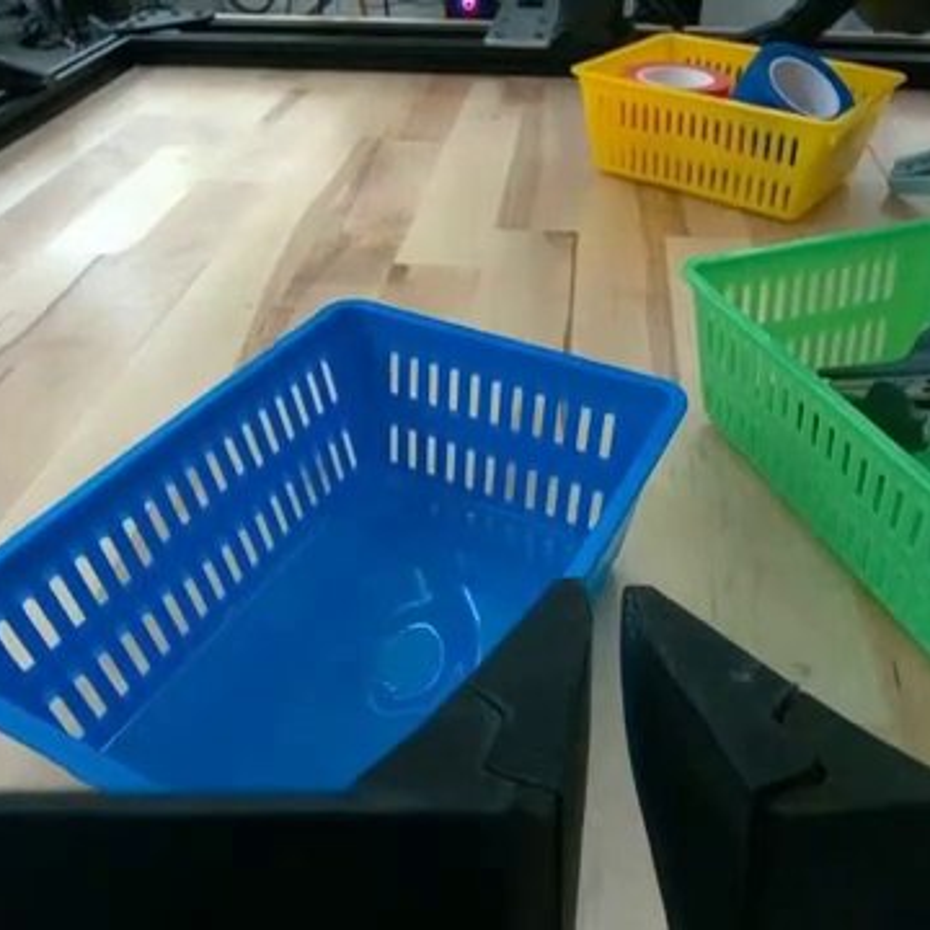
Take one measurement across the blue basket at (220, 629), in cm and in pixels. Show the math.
Real span ≈ 15.7 cm
Opposite edges: (50, 756), (586, 359)
Span in the image = √((586 − 50)² + (756 − 359)²) = 667 px
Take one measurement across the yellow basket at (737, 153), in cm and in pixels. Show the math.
Real span ≈ 15.8 cm
Opposite edges: (584, 100), (862, 149)
Span in the image = √((862 − 584)² + (149 − 100)²) = 282 px
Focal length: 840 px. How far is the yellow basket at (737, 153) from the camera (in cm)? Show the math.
Distance from the camera = focal length × real span / span in the image = 840 × 15.8 / 282 = 47.1 cm
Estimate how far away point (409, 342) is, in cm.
25.9
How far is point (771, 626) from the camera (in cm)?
24.4
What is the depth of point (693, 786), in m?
0.073
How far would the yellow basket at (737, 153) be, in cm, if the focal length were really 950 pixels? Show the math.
Distance from the camera = focal length × real span / span in the image = 950 × 15.8 / 282 = 53.2 cm
